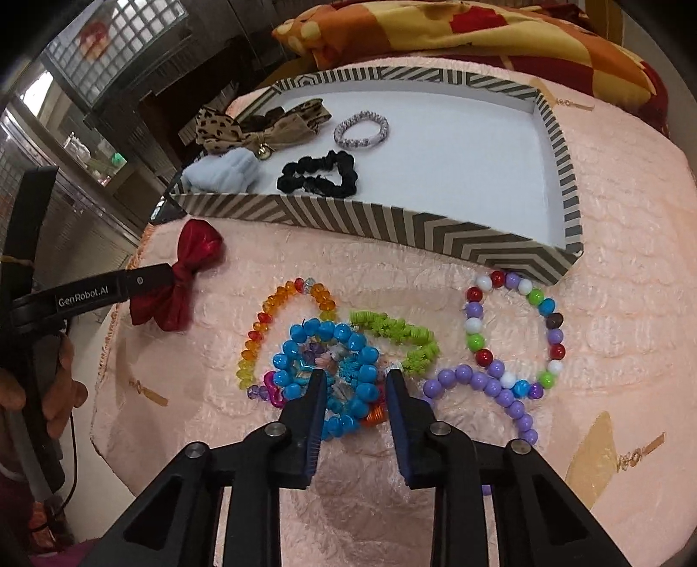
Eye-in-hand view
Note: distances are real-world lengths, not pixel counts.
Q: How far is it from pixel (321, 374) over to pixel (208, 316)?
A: 11.6 centimeters.
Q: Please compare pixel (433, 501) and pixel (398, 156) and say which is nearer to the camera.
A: Pixel (433, 501).
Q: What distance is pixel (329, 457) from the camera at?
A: 12.6 centimeters.
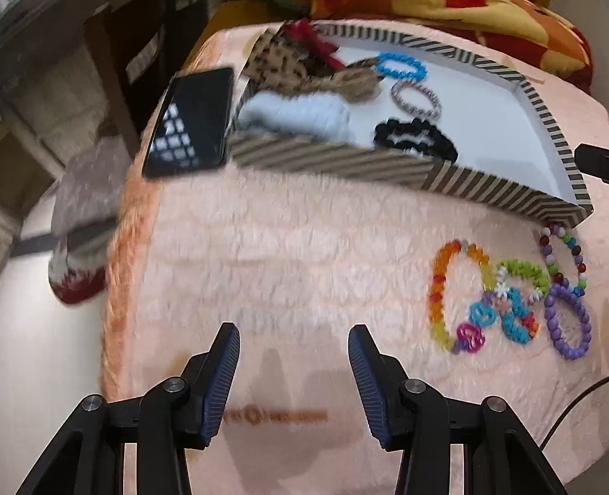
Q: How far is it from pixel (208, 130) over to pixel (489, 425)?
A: 26.3 centimeters.
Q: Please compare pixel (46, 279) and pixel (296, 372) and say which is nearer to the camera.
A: Pixel (296, 372).
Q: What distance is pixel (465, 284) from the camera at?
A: 17.3 centimeters.
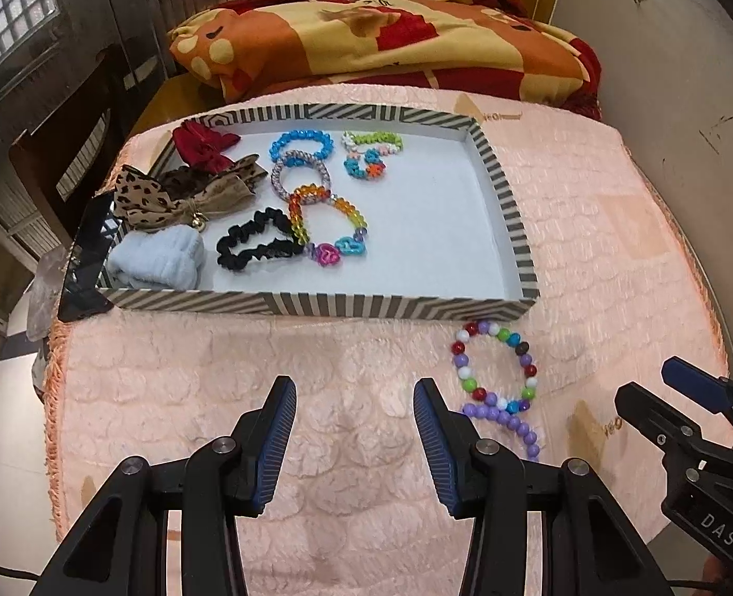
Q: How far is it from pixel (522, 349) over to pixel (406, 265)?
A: 10.7 centimeters.
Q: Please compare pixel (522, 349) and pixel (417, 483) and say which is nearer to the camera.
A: Pixel (417, 483).
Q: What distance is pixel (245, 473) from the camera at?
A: 6.7 centimeters.
